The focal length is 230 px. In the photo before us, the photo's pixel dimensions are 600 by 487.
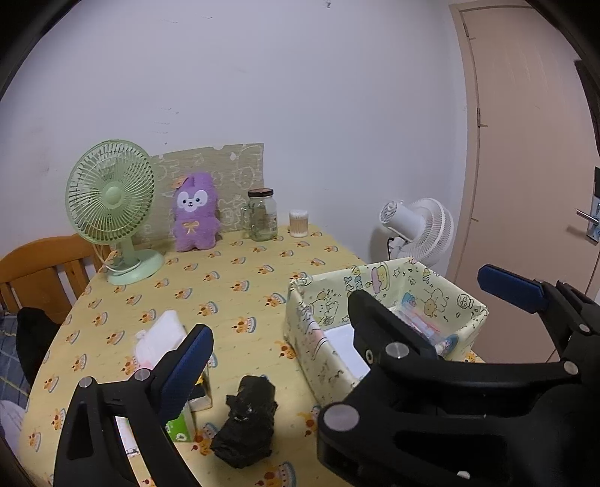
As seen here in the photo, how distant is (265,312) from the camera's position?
36.7cm

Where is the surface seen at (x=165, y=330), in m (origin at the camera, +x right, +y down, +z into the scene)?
(-0.173, 0.087, 0.247)

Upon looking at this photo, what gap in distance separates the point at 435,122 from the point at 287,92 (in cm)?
70.4

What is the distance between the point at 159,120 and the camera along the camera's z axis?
487 millimetres

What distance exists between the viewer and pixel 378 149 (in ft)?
2.55

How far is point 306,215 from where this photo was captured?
2.167ft

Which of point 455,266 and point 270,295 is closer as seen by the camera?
point 270,295

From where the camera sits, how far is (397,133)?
77.2cm

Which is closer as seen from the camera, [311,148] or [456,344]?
[456,344]

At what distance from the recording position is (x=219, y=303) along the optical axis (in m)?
0.38

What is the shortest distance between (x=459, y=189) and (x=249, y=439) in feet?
4.48

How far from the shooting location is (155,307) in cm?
36.1

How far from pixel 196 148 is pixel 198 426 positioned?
67.8cm

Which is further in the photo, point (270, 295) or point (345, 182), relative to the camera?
point (345, 182)

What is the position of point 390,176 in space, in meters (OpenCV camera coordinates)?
(0.357, -0.349, 0.843)

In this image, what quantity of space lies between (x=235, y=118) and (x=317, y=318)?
0.62m

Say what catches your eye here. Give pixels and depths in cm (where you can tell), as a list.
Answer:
- wooden chair (38, 270)
- green desk fan (113, 202): 32.0 cm
- white floor fan (420, 229): 74.5 cm
- green carton (184, 423): 15.6 cm
- yellow cartoon-print fabric box (311, 315)
- glass jar (263, 215)

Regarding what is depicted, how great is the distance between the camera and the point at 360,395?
0.05m
